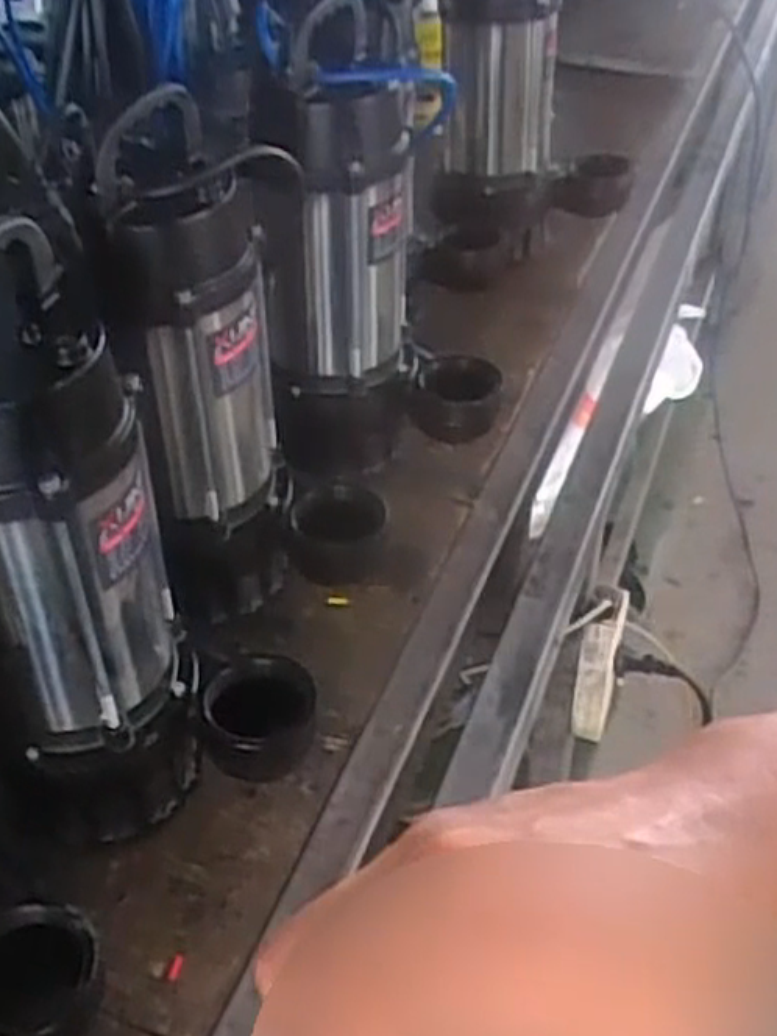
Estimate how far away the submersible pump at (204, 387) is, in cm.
76.1
